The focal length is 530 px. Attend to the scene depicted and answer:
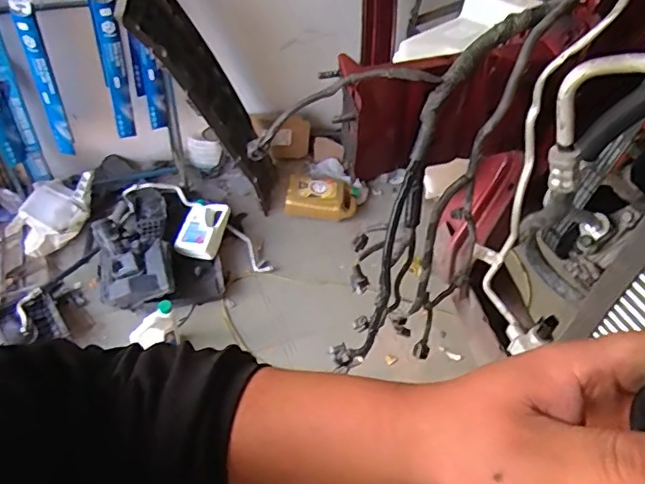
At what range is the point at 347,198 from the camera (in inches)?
80.45

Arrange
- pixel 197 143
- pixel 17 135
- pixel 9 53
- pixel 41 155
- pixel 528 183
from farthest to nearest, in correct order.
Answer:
pixel 197 143 > pixel 41 155 > pixel 17 135 > pixel 9 53 > pixel 528 183

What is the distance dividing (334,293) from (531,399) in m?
1.619

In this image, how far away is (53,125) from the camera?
162.1cm

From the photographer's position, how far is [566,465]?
235 millimetres

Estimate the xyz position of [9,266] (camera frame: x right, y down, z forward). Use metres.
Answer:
(-1.051, 0.082, 1.736)

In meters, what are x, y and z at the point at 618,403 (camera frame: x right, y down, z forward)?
(0.144, 0.078, 0.265)

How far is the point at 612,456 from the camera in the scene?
0.230 m

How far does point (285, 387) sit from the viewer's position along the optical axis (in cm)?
32.2

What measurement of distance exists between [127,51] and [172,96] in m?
0.259

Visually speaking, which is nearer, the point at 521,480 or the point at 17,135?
the point at 521,480

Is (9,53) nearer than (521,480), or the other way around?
(521,480)

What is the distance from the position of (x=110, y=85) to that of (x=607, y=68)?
5.403ft

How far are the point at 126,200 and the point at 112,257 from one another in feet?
0.971

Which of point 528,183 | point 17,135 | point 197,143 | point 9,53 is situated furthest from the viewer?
point 197,143

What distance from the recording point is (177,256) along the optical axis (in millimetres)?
1820

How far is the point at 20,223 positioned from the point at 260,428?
173.6 cm

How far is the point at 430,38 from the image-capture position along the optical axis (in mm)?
667

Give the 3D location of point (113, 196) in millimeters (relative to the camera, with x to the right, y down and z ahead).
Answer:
(-794, -173, 1967)

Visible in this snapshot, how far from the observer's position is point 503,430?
0.819ft

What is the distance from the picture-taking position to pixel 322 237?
1.963m

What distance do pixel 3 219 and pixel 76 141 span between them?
0.395m

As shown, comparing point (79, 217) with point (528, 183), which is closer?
point (528, 183)
